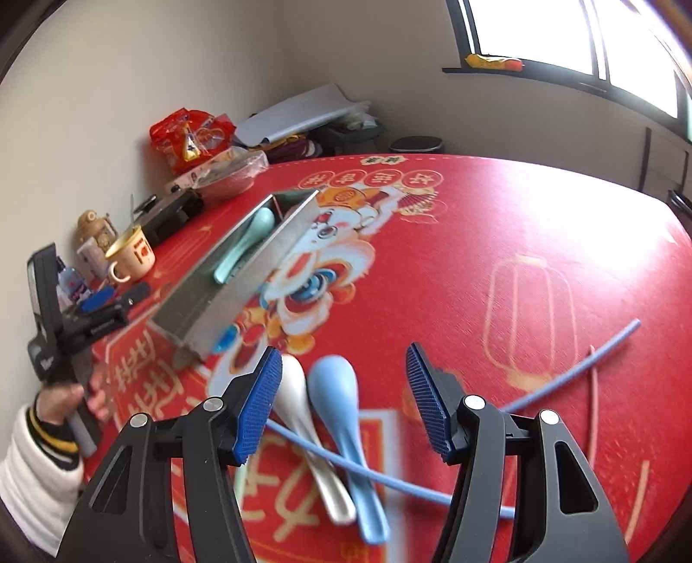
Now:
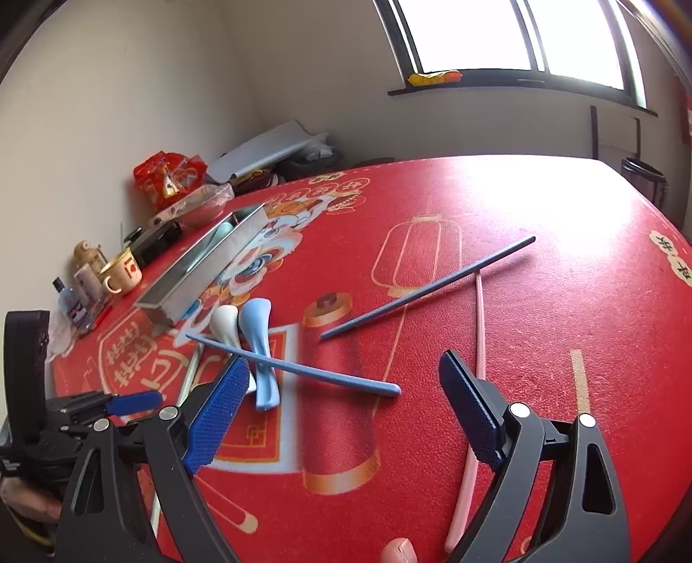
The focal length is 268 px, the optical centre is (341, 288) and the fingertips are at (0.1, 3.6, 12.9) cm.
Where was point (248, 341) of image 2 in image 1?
[332, 436]
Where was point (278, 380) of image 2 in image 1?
[378, 495]
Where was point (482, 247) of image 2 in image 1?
[593, 323]
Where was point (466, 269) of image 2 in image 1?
[588, 362]
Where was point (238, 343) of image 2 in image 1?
[315, 434]
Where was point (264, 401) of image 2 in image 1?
[373, 535]
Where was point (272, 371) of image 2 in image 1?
[372, 487]
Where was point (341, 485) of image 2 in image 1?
out of view
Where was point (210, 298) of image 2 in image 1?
[252, 327]
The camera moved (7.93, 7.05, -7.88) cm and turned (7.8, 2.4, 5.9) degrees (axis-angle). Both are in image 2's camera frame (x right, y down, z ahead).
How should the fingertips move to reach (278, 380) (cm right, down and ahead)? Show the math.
In image 1: (378, 495)
Lens distortion: too large to triangulate
Depth ≈ 19.2 cm
Right of the camera ≈ -4.8 cm
Down from the camera ≈ 7.0 cm
Offset = (right, down, depth) - fingertips = (-4.8, 7.0, 19.2) - (0.1, 3.6, 12.9) = (-4.9, 3.4, 6.3) cm
Would the fingertips close on that exact spot? no
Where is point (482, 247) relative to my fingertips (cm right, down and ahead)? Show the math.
In image 1: (593, 323)
Lens distortion: too large to triangulate
Depth ≈ 24.2 cm
Right of the camera ≈ 14.3 cm
Down from the camera ≈ -4.1 cm
Offset = (right, down, depth) - fingertips = (14.3, -4.1, 24.2) - (0.1, 3.6, 12.9) = (14.2, -7.7, 11.3) cm
Would the fingertips close on that exact spot? no
